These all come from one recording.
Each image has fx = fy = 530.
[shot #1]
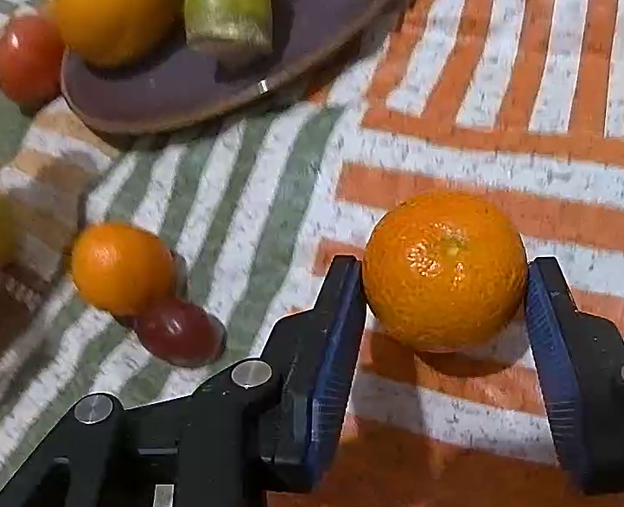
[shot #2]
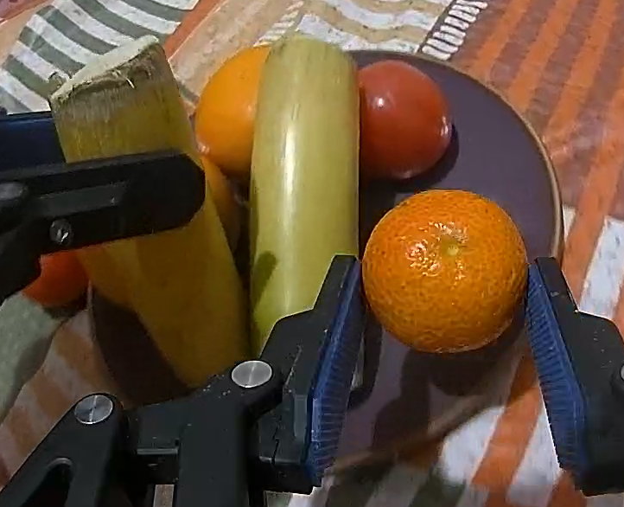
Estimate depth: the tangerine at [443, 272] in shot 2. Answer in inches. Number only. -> 4.2
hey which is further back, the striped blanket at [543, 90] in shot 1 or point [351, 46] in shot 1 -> point [351, 46] in shot 1
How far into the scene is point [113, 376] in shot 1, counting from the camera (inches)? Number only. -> 6.4
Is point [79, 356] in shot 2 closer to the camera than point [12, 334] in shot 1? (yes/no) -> No.
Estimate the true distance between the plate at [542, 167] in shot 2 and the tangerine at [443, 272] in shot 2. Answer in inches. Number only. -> 3.9
